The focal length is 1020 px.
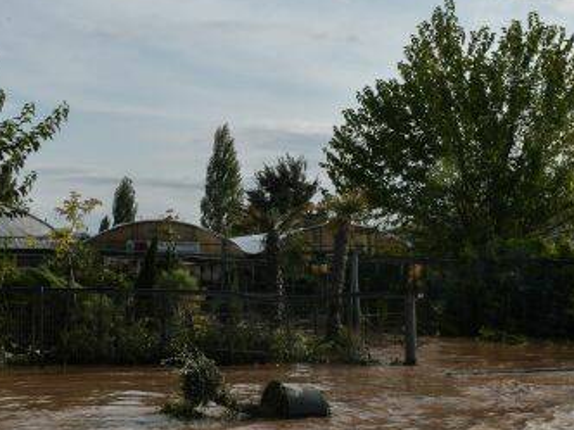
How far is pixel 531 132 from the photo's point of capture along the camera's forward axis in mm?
29280

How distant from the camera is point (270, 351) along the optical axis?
15.5m

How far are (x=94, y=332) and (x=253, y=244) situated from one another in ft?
64.1

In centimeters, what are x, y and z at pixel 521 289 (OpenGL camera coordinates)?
(514, -165, -2253)

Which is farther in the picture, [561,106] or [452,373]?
[561,106]

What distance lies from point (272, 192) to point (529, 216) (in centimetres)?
2176

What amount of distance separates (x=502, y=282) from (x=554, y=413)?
40.0 ft

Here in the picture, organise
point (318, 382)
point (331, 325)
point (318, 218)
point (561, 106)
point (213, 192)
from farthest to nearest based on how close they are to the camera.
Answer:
point (213, 192), point (318, 218), point (561, 106), point (331, 325), point (318, 382)

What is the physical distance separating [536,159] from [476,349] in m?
10.8

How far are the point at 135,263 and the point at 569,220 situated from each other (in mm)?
12497

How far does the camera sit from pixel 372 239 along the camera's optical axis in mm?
35263

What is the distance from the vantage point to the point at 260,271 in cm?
2850

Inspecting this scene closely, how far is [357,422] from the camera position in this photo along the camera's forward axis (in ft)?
31.8

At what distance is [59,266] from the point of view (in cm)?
2015

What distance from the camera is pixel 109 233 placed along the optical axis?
36329mm

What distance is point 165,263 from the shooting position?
21648mm

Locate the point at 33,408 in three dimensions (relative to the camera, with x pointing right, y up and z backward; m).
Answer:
(-2.67, -2.04, -10.54)

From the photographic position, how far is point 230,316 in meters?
15.5

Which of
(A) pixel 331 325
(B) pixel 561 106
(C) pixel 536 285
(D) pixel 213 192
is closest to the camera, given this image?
(A) pixel 331 325

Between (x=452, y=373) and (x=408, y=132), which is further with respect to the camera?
(x=408, y=132)

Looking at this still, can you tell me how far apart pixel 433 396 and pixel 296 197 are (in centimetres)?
3556

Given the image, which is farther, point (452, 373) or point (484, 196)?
point (484, 196)

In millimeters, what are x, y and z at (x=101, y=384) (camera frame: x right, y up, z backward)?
(-2371, -2158, -12788)
